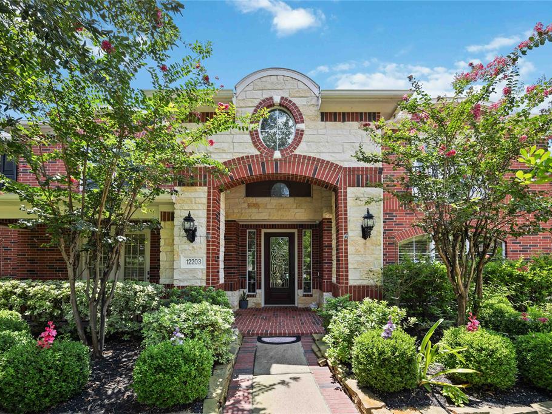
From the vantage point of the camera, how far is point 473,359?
3716mm

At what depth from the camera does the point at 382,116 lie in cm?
769

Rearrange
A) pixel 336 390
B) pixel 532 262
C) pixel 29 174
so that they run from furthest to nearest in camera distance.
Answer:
1. pixel 29 174
2. pixel 532 262
3. pixel 336 390

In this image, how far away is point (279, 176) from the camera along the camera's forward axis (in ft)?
24.6

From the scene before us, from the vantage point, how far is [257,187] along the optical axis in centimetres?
972

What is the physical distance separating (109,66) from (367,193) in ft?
18.0

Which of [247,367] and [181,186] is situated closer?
[247,367]

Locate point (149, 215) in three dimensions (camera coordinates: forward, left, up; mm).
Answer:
(8387, 3089, -215)

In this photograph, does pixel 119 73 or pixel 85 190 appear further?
pixel 85 190

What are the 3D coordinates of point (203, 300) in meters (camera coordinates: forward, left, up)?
(5.95, 1.26, -1.63)

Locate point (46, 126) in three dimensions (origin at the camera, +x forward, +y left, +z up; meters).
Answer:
(8.70, 5.78, 2.03)

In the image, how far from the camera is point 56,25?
2.89 metres

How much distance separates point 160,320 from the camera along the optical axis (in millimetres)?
4450

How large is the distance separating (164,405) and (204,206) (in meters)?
4.54

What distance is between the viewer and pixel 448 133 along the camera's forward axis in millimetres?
4952

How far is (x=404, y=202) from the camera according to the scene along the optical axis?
5343 mm

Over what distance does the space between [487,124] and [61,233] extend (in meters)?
6.02

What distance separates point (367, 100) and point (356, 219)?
2.54m

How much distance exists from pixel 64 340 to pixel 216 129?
3498mm

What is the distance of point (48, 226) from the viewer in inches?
178

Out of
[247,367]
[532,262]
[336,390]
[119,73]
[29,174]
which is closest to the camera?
[119,73]

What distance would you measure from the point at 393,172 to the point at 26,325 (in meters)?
7.82
